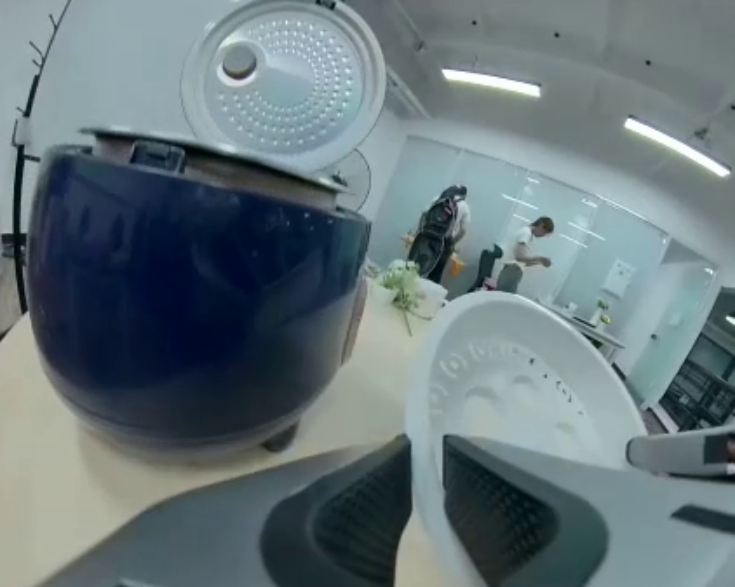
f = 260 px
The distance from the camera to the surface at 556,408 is 6.1in.
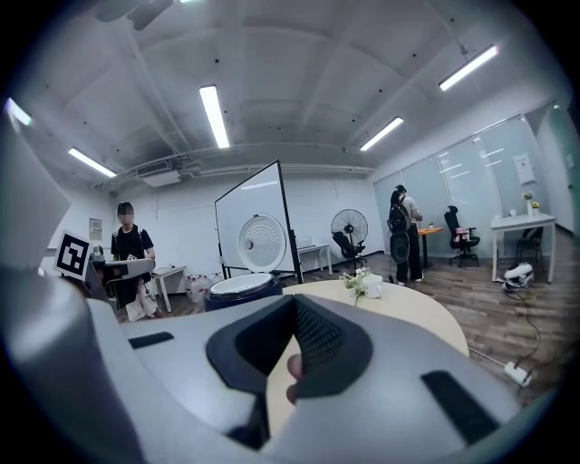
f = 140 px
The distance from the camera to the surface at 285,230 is 39.9in.
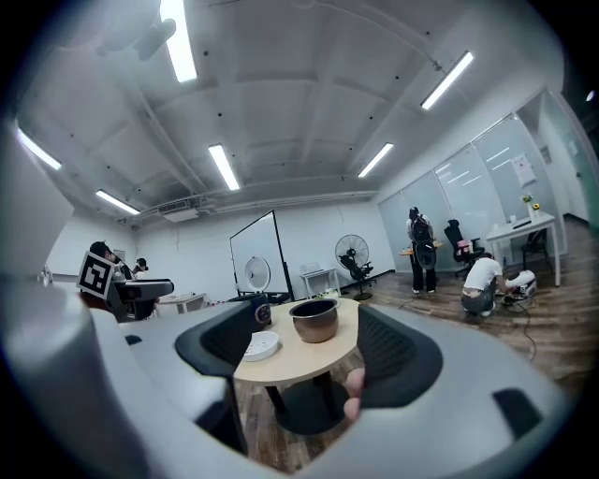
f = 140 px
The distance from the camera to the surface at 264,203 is 137.9in.
